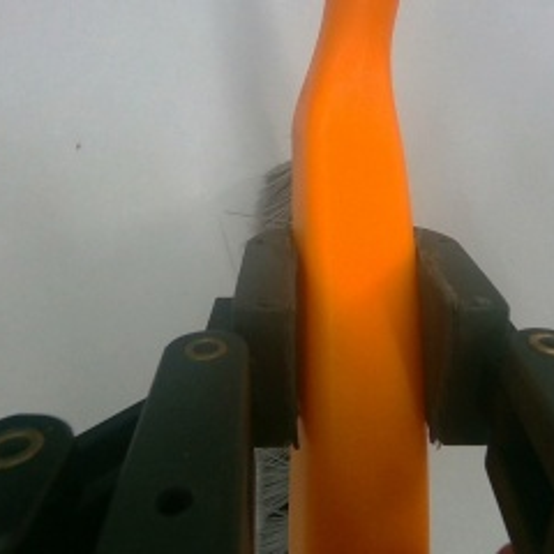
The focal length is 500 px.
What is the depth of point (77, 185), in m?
0.165
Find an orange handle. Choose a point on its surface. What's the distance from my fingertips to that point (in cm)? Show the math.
Where the fingertips would meet: pixel (350, 306), depth ≈ 11.2 cm
Orange handle: pixel (361, 455), depth ≈ 8.2 cm
Forward = object depth - fingertip depth = 8.2 - 11.2 = -3.0 cm
Right of the fingertips ≈ -0.1 cm
Down from the fingertips ≈ 2.3 cm
Total distance = √(forward² + right² + down²) = √((-3.0)² + (-0.1)² + 2.3²) = 3.8 cm
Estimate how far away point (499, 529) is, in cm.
14.5
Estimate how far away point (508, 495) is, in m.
0.070
